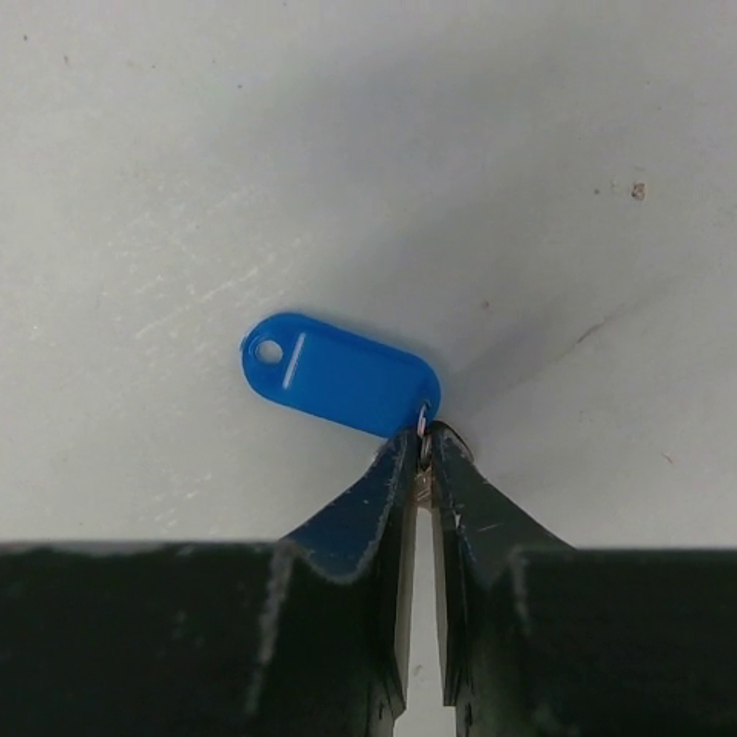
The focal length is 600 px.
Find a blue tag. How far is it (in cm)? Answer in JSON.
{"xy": [313, 367], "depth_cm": 14.4}
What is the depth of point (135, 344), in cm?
13.9
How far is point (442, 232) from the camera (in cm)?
14.4
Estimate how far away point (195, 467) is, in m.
0.148
